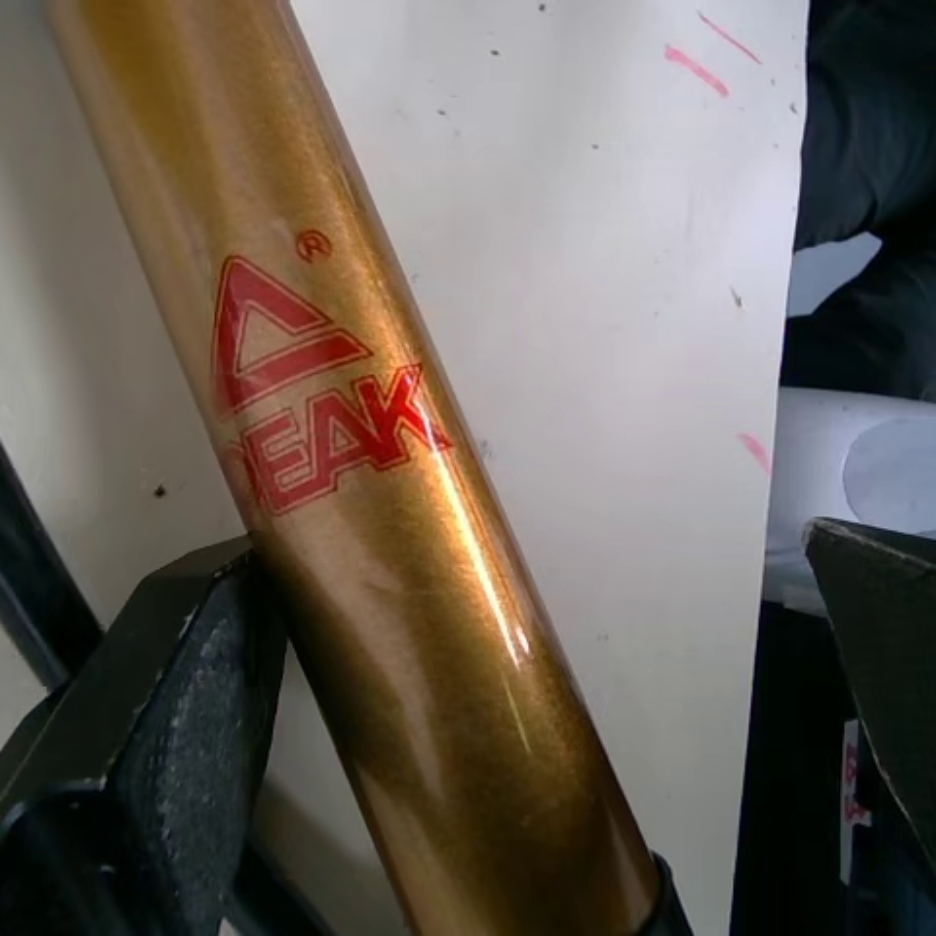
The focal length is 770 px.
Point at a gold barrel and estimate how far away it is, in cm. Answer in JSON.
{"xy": [476, 765], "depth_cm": 7.8}
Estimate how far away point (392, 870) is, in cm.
8.1
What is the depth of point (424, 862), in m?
0.078
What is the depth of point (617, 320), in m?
0.141
